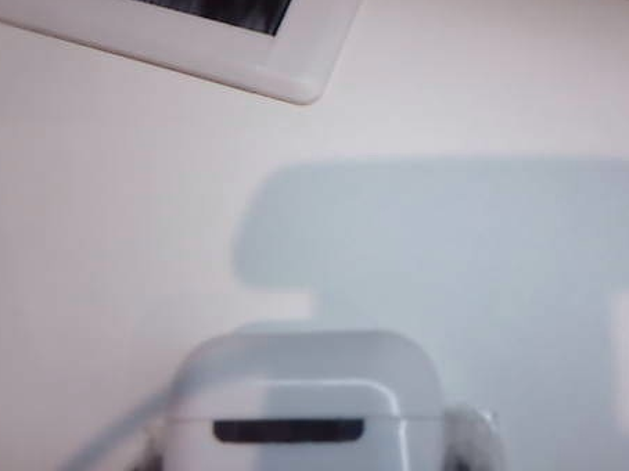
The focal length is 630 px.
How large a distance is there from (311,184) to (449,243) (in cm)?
3.0

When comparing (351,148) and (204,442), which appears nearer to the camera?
(204,442)

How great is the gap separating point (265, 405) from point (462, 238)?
5.0cm

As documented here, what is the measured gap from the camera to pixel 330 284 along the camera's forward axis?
121mm

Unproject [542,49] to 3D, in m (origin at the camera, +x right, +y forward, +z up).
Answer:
(0.047, 0.126, 0.038)

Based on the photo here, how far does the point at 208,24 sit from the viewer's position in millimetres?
143

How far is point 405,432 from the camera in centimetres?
8.9

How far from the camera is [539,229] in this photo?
0.116m

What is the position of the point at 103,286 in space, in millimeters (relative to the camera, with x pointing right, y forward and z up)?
(-42, 130, -10)

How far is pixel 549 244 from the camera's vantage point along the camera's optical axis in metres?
0.115

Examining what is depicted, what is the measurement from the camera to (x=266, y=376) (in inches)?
3.73

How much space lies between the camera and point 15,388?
0.416ft

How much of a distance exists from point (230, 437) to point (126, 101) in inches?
3.22

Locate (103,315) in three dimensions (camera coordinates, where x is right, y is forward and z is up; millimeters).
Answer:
(-41, 128, -16)

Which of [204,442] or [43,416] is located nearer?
[204,442]

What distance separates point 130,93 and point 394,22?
0.060m

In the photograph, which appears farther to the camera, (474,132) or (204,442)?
(474,132)

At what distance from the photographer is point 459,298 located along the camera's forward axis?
0.115 meters

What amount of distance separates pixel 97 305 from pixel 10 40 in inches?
2.74

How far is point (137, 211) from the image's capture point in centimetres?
13.3

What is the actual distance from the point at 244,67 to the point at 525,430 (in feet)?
0.304
